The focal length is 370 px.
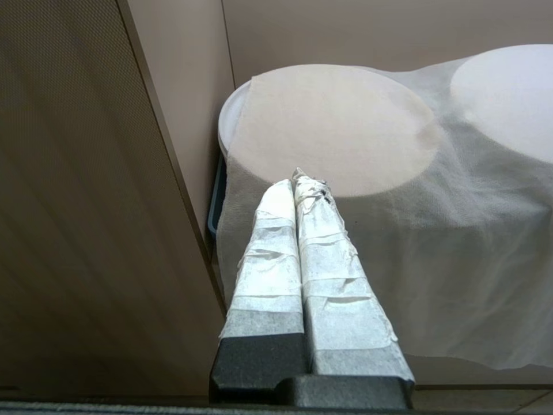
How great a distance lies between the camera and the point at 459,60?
488mm

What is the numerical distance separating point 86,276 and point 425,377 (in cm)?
54.0

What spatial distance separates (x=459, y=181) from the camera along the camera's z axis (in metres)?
0.368

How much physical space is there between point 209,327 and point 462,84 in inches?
16.67

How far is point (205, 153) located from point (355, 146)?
152mm

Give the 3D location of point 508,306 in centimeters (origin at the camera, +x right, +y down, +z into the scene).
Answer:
(26.2, 11.3, 42.4)

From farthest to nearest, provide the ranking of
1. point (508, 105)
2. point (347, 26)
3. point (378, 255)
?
1. point (347, 26)
2. point (508, 105)
3. point (378, 255)

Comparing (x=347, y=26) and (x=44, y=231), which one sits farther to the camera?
(x=347, y=26)

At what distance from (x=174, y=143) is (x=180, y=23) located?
105 millimetres

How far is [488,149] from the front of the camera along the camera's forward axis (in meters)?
0.378

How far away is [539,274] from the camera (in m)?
0.385

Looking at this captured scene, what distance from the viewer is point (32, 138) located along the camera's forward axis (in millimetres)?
255

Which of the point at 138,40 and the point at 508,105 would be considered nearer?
the point at 138,40

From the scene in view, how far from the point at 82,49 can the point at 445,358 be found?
581 mm

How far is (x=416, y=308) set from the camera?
42.9 centimetres

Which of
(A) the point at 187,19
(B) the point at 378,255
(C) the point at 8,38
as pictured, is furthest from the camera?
(B) the point at 378,255

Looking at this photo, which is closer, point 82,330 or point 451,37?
point 82,330

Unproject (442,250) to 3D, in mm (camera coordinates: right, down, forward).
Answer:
(162, 42, 367)

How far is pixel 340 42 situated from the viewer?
0.571 metres

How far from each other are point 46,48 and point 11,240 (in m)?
0.214

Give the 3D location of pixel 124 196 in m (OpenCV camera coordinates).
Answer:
(-0.124, -0.008, 0.297)

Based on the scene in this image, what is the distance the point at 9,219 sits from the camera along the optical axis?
0.317 m

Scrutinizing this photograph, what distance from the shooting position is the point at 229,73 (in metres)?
0.553
